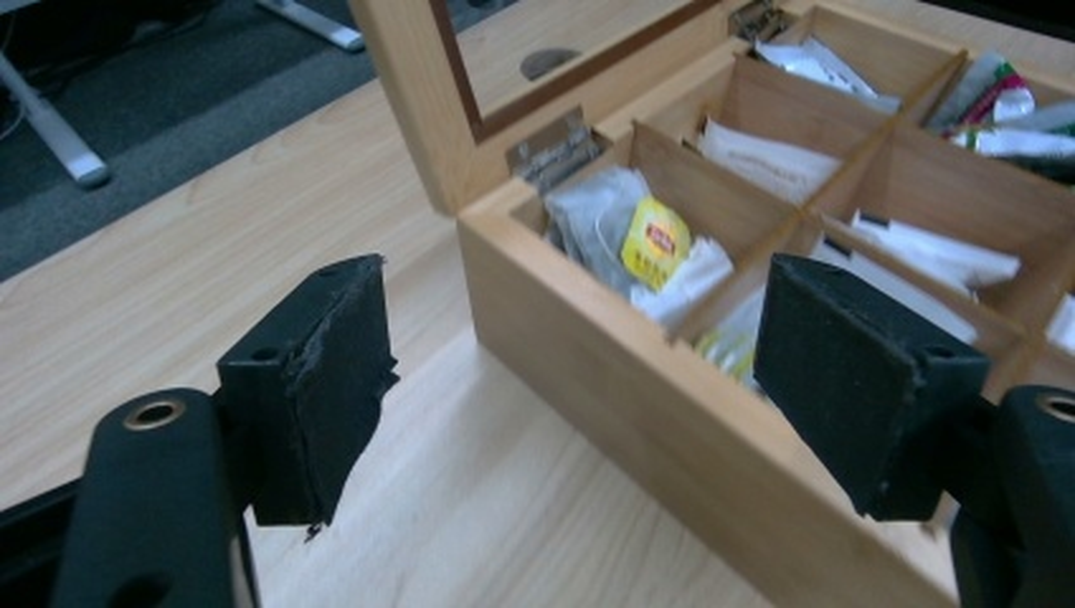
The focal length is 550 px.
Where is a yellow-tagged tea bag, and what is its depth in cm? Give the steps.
Position in the image: (655, 249)
Endpoints: (631, 227), (681, 263)
Span in pixels = sqrt((681 - 631)^2 + (263 - 227)^2) = 62 px
Actual span: about 2.4 cm
Distance from the camera = focal length * actual span / span in pixels = 550 * 2.4 / 62 = 21.3 cm
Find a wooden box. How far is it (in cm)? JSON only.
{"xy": [703, 442], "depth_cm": 14.8}
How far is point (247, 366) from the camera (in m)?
0.066
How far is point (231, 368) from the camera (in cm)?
6.7
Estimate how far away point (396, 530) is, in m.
0.192
